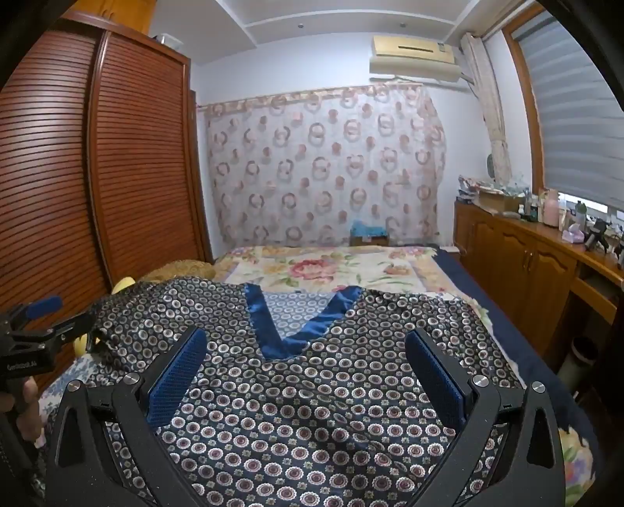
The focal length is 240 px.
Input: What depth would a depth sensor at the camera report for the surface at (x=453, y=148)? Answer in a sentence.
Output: The z-distance from the camera to the surface at (x=453, y=148) is 1.73 m.
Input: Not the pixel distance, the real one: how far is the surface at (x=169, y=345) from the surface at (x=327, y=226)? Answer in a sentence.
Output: The distance of the surface at (x=169, y=345) from the surface at (x=327, y=226) is about 1.94 m.
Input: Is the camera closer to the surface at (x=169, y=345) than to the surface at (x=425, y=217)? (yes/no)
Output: yes
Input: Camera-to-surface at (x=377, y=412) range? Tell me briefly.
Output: The depth of the surface at (x=377, y=412) is 0.21 m.
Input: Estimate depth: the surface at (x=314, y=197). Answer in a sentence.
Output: From where the picture was taken, the surface at (x=314, y=197) is about 2.10 m away.
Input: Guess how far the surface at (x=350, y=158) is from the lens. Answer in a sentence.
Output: The distance between the camera and the surface at (x=350, y=158) comes out to 1.94 m.
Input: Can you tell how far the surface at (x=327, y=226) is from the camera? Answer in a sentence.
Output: The distance from the camera to the surface at (x=327, y=226) is 2.16 m.
